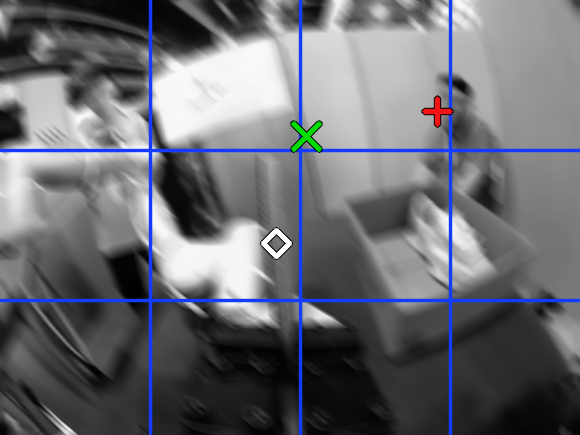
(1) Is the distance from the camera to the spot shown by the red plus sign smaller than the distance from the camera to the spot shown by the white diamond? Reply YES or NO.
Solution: NO.
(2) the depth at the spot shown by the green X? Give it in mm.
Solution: 1724 millimeters.
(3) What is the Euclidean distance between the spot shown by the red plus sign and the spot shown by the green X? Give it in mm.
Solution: 1373 millimeters.
